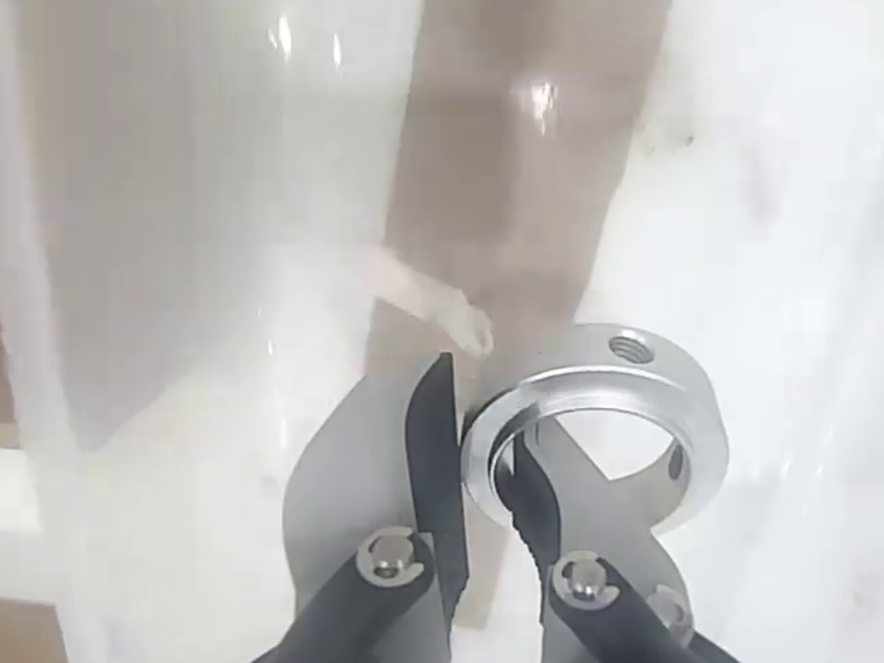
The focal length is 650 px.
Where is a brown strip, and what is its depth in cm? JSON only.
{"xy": [536, 53], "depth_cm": 16.9}
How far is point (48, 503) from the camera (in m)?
0.227
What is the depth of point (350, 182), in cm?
18.4
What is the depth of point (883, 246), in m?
0.185
